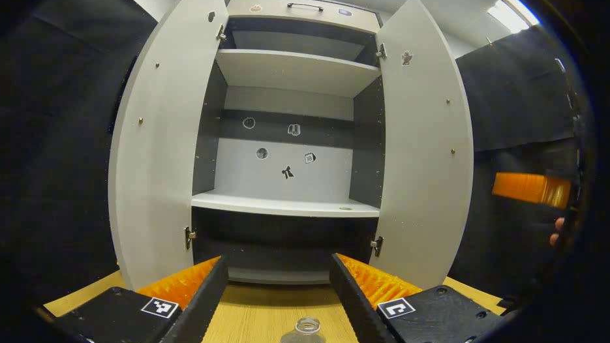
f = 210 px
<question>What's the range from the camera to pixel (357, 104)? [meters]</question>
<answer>Looking through the camera, pixel (357, 104) is about 0.688m away.</answer>
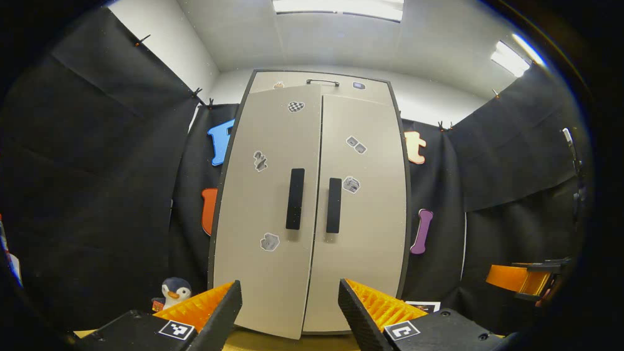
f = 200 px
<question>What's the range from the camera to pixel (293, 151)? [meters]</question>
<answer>Looking through the camera, pixel (293, 151) is about 0.477m away.</answer>
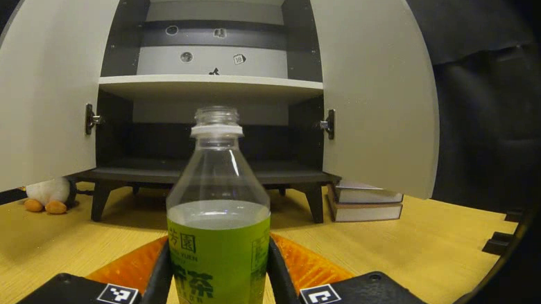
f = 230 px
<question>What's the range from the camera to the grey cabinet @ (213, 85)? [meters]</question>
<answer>Looking through the camera, the grey cabinet @ (213, 85) is about 0.380m away.</answer>
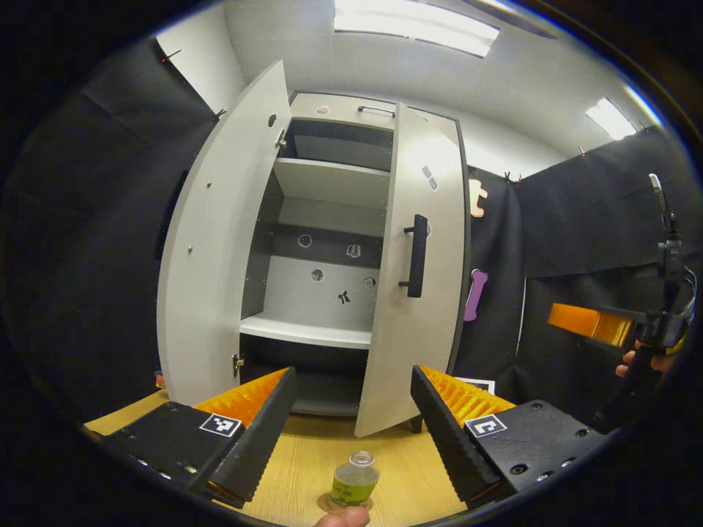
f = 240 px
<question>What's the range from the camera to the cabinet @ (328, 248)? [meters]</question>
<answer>Looking through the camera, the cabinet @ (328, 248) is about 0.710m away.</answer>
